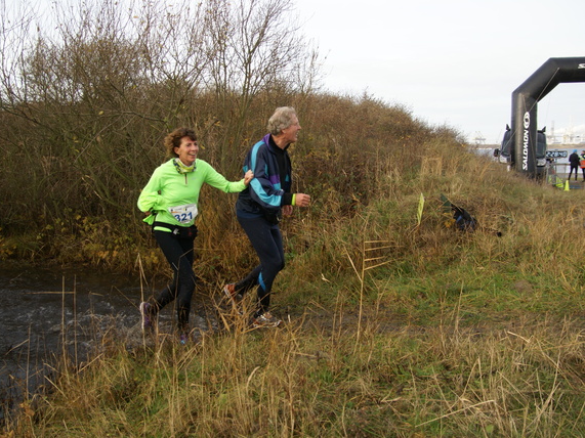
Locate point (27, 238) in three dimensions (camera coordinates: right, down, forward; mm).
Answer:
(-4730, 356, 9342)

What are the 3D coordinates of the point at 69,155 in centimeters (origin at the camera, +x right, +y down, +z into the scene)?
(-389, -112, 914)

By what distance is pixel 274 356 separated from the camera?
12.2ft

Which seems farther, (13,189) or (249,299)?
(13,189)

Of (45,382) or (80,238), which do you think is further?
(80,238)

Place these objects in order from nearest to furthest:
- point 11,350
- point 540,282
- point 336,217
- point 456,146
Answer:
1. point 11,350
2. point 540,282
3. point 336,217
4. point 456,146

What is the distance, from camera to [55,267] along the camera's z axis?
8.57 metres

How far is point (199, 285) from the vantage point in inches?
290

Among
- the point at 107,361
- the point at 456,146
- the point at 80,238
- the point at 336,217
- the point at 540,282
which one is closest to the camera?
the point at 107,361

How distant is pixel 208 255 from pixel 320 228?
5.59 feet

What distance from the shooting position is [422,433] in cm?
288

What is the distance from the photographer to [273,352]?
3.75m

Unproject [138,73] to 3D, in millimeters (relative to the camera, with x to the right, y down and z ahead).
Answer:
(-2395, -2275, 8182)

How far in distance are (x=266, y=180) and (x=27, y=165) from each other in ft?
21.9

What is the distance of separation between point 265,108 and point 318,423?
688cm

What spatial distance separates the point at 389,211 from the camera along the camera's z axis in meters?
7.83

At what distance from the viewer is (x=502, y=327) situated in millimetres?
4798

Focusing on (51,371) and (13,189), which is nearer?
(51,371)

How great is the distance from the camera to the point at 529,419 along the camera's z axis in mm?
2924

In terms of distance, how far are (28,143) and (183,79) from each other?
3.42 m

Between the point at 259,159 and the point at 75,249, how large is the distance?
18.0 ft

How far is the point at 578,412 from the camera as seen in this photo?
304 cm

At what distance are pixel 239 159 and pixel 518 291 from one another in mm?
4866
